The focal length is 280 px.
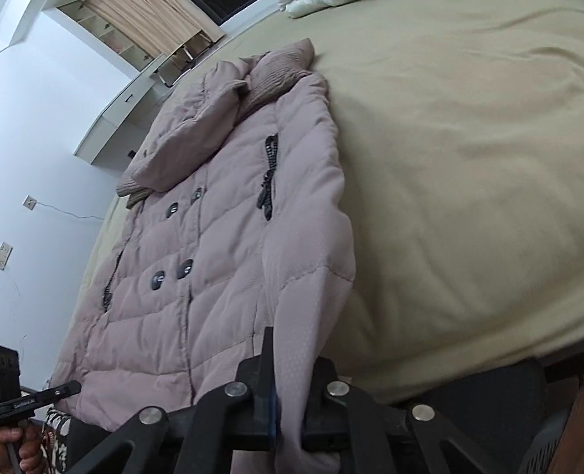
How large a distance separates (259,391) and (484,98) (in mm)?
260

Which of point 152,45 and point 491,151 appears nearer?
point 491,151

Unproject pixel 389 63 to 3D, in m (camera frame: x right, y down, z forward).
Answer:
(0.114, -0.206, 0.271)

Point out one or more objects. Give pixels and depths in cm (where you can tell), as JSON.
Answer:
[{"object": "bed", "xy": [487, 151], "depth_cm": 15.5}, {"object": "sleeve", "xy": [309, 338], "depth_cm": 9.3}, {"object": "jacket", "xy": [209, 238]}]

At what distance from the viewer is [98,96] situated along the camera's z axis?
204.0 cm

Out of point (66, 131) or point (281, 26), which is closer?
point (281, 26)

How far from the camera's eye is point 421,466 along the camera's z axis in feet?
0.16

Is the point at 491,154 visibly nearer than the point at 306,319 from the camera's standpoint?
No

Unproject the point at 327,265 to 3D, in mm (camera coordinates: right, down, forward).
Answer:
(14, 11, 110)

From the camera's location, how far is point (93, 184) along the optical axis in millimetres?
1862

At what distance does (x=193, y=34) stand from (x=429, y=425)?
11.389 feet

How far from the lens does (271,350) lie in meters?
0.10

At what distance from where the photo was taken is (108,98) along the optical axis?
6.859 ft

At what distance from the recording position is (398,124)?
210 mm

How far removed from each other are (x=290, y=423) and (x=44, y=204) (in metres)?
2.25

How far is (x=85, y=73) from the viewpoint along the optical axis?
180.7 cm

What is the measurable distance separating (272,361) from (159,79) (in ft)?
9.73

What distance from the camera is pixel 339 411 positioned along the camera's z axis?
73mm
